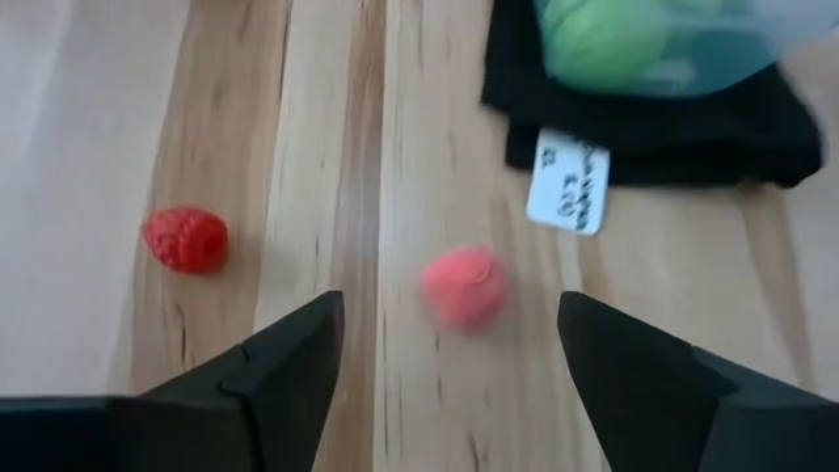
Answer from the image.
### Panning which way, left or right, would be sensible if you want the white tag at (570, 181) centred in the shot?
right

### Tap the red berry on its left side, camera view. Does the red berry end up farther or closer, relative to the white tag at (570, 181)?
closer

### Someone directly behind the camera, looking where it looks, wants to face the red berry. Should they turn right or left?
left

